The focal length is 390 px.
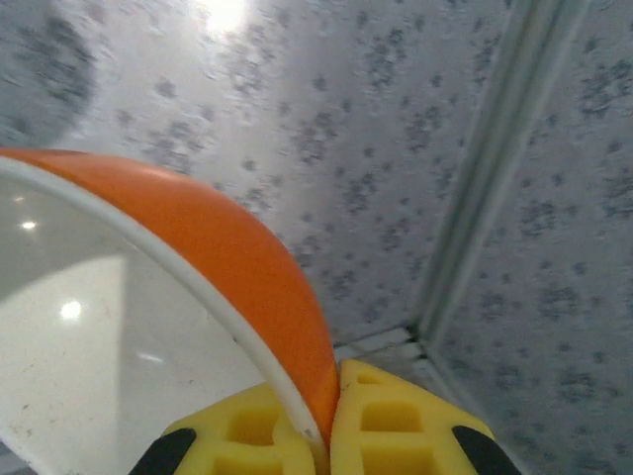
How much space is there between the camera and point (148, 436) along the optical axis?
0.128m

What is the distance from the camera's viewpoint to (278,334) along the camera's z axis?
61mm

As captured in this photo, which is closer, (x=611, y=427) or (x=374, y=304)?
(x=611, y=427)

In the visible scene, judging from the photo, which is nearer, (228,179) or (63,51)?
(63,51)

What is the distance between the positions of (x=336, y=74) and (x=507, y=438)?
0.473 metres

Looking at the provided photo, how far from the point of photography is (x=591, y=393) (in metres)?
0.373

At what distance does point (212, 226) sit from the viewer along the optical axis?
0.221 feet

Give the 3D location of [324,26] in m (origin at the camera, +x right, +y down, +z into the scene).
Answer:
(0.005, -0.155, 0.281)

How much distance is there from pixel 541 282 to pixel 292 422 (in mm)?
414

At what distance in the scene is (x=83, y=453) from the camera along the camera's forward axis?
0.123 meters

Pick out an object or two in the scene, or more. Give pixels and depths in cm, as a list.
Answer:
- orange bowl (227, 247): 6.6 cm
- corner post (485, 168): 41.2 cm

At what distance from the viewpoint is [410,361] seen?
1.711 ft

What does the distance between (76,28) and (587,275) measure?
1.449ft

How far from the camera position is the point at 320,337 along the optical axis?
3.03 inches

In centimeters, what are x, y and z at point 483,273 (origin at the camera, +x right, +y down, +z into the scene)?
(20.2, 4.4, 47.1)

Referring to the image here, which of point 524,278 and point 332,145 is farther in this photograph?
point 524,278

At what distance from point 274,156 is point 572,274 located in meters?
0.303

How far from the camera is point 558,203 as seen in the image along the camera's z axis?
0.368 metres
